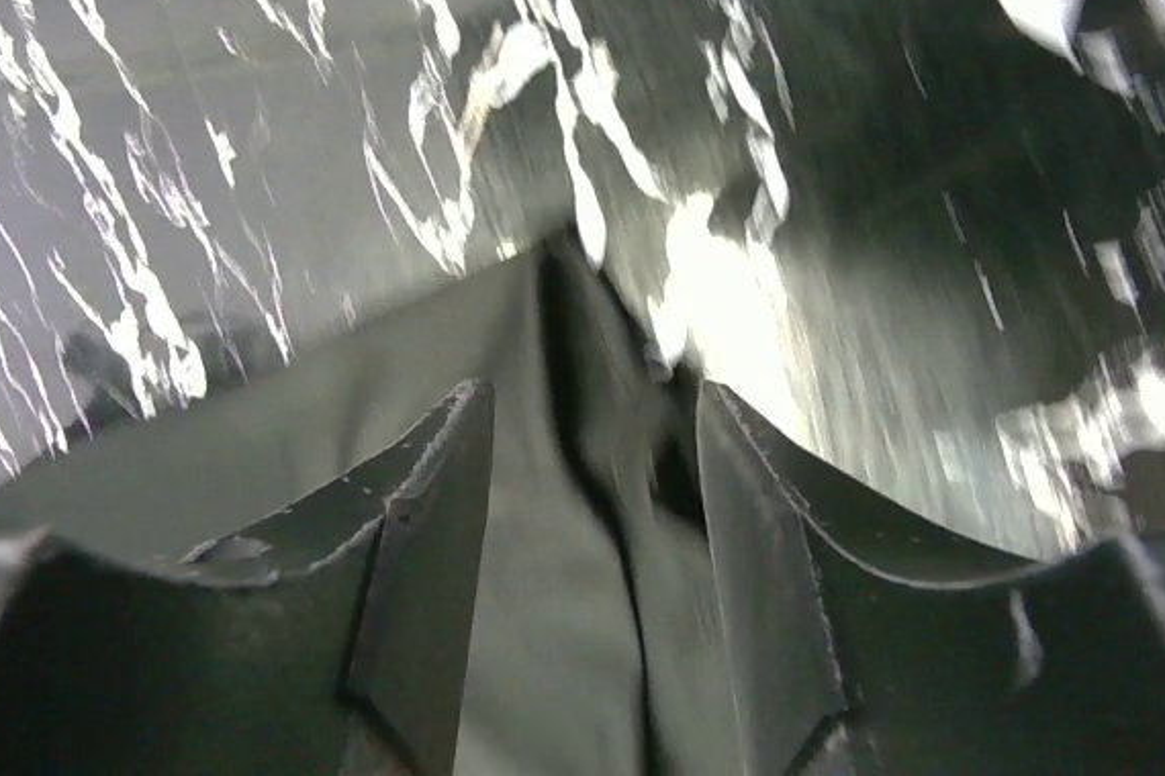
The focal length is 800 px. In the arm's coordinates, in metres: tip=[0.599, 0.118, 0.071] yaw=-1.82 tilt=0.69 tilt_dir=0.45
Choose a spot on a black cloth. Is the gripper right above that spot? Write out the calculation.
Black cloth: at (597, 672)
Where the gripper would land: (695, 308)
Error right in the image: about -0.030 m
Error up in the image: about -0.134 m
Image right, in the arm's axes = (cos(yaw), sin(yaw)) = (cos(-1.82), sin(-1.82)) = (-0.247, -0.969)
Image up, in the arm's axes = (-sin(yaw), cos(yaw)) = (0.969, -0.247)
Move = error right * image right + error up * image up = -0.030 * (-0.247, -0.969) + (-0.134) * (0.969, -0.247) = (-0.122, 0.062) m
Goal = tip + move = (0.599, 0.118) + (-0.122, 0.062) = (0.477, 0.180) m
Distance to move = sqrt((-0.122)^2 + 0.062^2) = 0.137 m
Lined up (within 0.02 m)? 0.137 >= 0.02, so no
